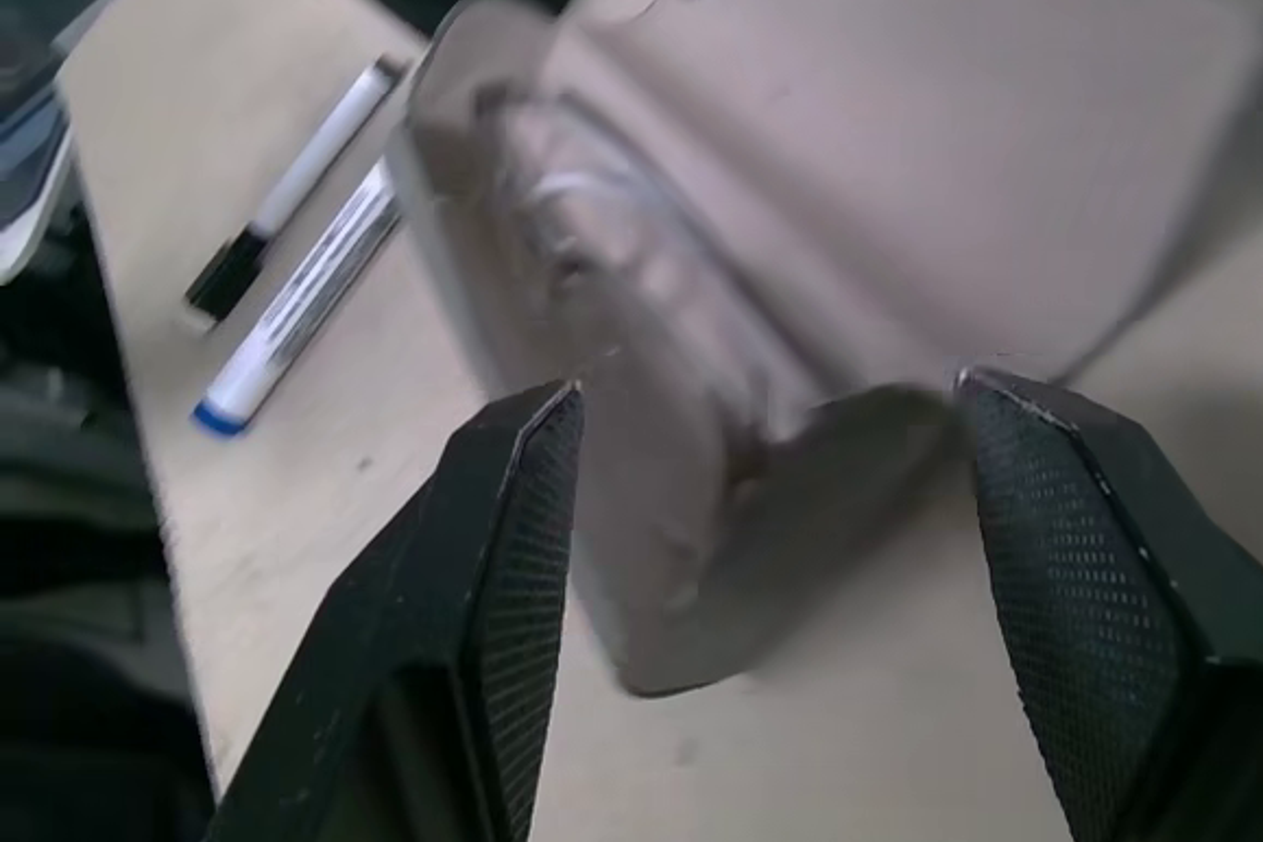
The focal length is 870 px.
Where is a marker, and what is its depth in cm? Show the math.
Location: (234, 267)
Edges: (194, 321), (390, 59)
Span in the image = √((390 - 194)² + (321 - 59)²) = 327 px
Actual span ≈ 11.1 cm
Depth = focal length · actual span / span in the image = 870 · 11.1 / 327 = 29.5 cm
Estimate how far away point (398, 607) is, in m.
0.062
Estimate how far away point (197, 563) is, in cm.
23.4
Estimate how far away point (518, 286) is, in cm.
17.3
